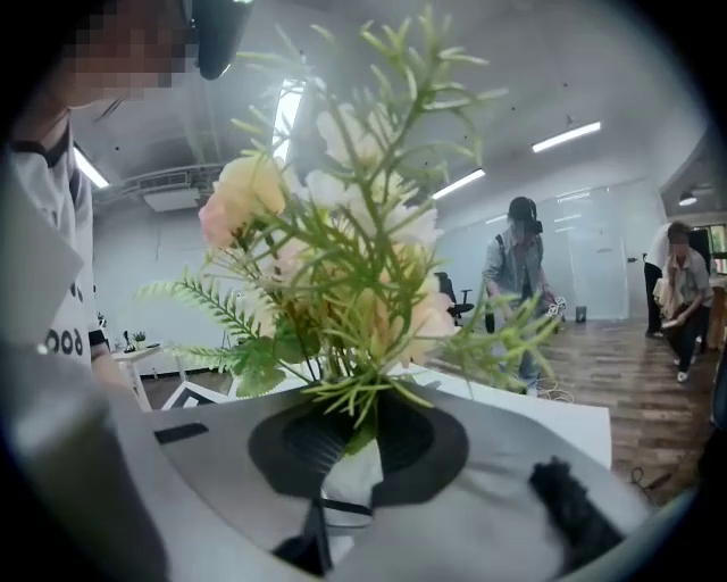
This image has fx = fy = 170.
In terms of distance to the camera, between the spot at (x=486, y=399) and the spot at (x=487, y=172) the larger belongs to the spot at (x=487, y=172).
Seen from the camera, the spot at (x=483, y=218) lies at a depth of 11.7 feet.
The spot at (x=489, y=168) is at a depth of 10.1 feet.
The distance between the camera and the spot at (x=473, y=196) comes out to 12.0 feet.
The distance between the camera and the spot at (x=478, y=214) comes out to 11.9 feet.
